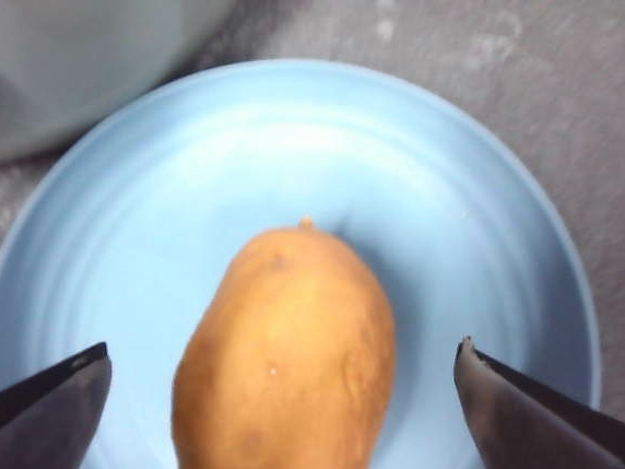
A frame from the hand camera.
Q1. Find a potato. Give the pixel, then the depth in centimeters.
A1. (287, 372), 12 centimetres

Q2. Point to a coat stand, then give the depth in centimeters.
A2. I don't see a coat stand.

